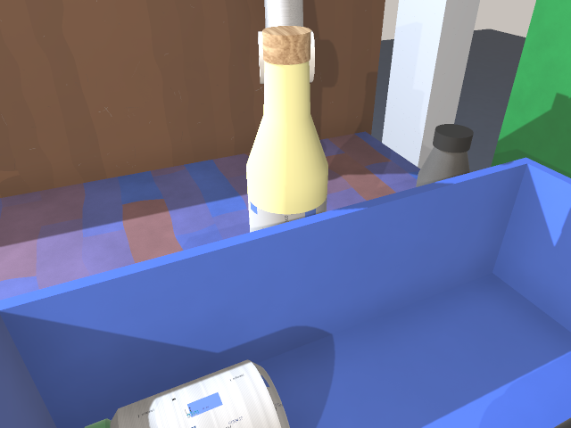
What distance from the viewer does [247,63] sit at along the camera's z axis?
596 mm

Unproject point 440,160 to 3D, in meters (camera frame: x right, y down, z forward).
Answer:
(0.128, -0.044, 0.369)

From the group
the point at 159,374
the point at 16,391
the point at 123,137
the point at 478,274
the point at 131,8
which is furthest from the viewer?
the point at 123,137

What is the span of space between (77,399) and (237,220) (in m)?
0.267

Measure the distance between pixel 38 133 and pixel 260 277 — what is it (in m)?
0.395

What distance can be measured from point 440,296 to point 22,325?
325 millimetres

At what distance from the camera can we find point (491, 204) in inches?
14.66

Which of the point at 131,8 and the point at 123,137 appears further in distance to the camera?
the point at 123,137

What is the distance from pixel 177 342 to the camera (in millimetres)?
296

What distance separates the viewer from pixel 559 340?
360mm

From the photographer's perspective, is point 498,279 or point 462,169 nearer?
point 462,169

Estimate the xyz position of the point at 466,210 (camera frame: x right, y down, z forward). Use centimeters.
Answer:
(14.6, -0.3, 36.1)

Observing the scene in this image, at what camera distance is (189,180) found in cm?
59.4

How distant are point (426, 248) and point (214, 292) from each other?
18.0cm

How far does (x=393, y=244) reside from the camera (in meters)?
0.343

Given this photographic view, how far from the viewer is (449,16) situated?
126.1cm

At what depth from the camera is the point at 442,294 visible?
1.327 feet

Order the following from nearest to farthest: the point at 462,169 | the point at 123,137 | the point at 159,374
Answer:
the point at 159,374 < the point at 462,169 < the point at 123,137

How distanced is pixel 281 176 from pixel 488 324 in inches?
8.77

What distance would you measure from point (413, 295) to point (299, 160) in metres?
0.175

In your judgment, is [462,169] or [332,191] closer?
[462,169]

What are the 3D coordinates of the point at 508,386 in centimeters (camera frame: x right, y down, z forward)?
(16.2, 12.6, 32.4)

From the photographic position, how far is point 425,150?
1487mm
